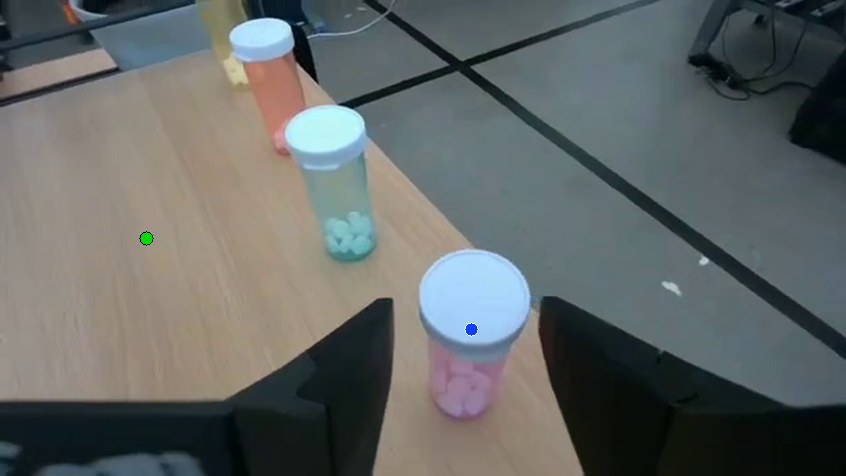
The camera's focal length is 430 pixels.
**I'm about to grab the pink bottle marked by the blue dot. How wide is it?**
21 millimetres.

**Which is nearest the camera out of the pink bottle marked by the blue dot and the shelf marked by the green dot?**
The pink bottle.

